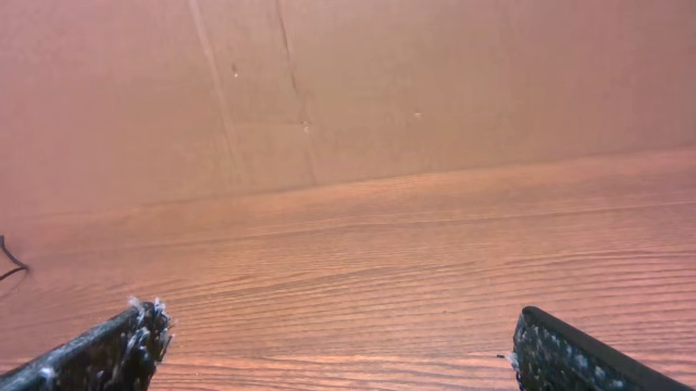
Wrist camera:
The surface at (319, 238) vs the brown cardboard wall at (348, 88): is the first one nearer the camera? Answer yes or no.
yes
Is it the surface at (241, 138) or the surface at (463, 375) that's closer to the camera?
the surface at (463, 375)
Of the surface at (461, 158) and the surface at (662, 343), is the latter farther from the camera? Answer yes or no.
no
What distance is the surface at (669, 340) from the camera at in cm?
about 26.5 centimetres
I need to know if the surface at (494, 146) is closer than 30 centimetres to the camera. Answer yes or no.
no
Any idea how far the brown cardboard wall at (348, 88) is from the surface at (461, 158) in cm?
about 22.4 centimetres
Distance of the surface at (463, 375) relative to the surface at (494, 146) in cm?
about 41.3 centimetres
